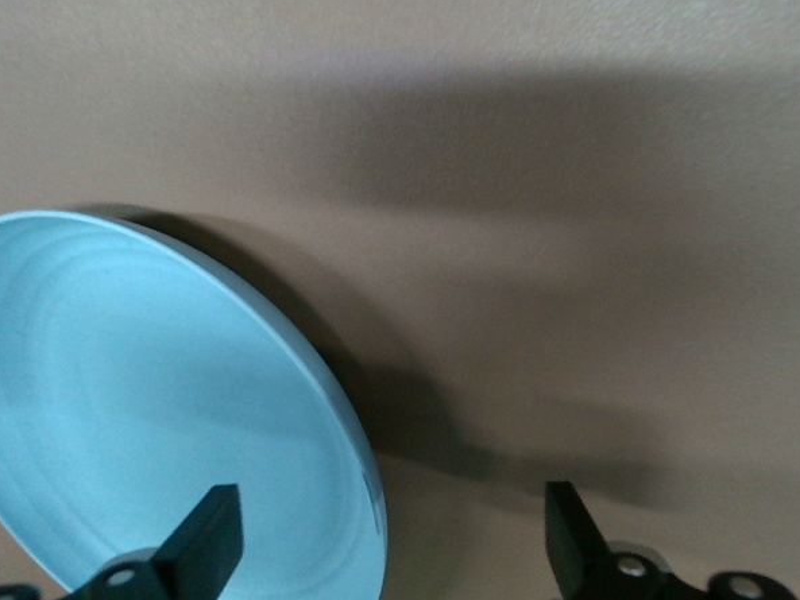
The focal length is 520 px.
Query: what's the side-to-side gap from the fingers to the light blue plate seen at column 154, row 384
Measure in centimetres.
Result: Left by 9.7 cm.
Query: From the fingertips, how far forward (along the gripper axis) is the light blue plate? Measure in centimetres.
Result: Approximately 4.3 cm.
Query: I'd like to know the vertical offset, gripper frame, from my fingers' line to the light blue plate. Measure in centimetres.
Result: Up by 2.2 cm.
